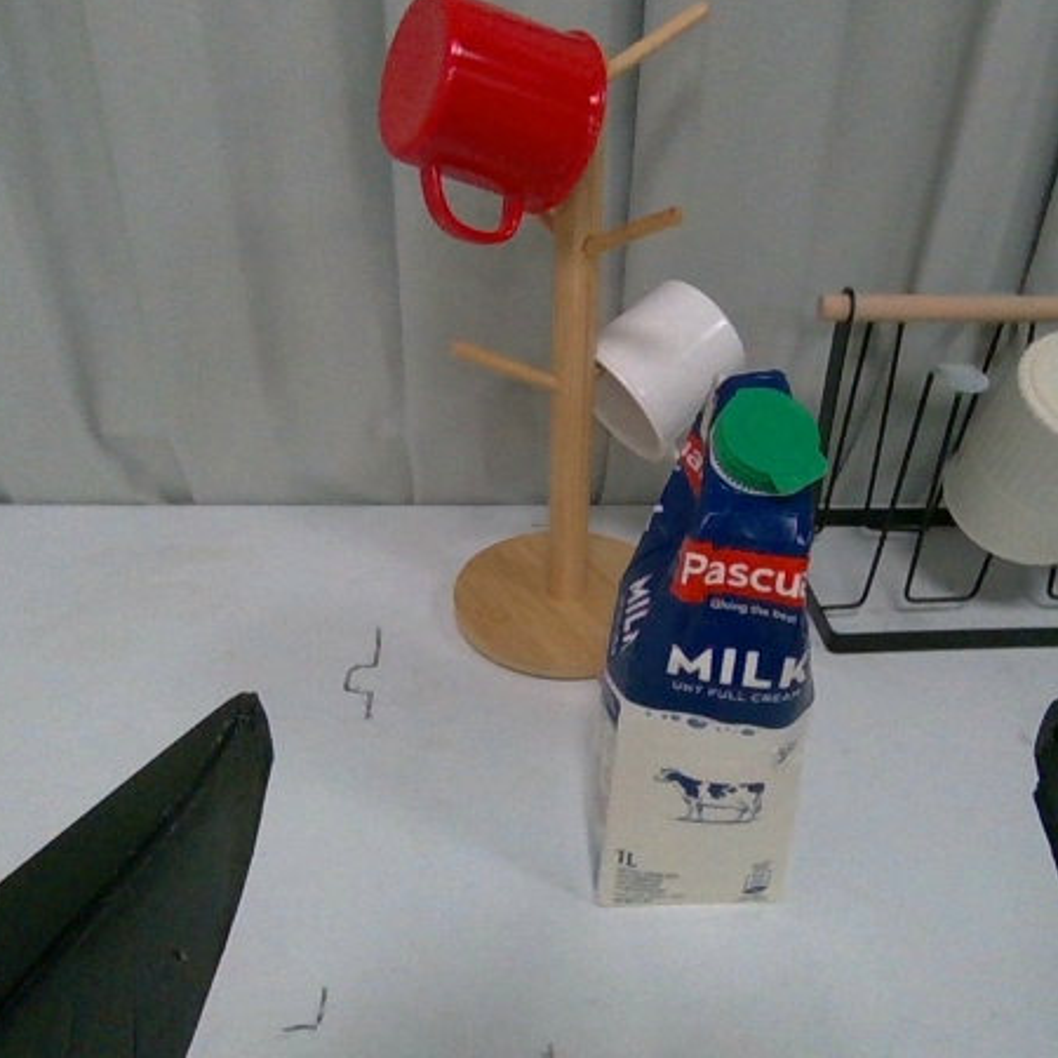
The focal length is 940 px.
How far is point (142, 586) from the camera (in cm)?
55.1
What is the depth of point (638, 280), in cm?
52.1
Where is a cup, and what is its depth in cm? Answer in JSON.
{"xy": [494, 95], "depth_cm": 34.9}
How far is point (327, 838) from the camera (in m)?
0.398
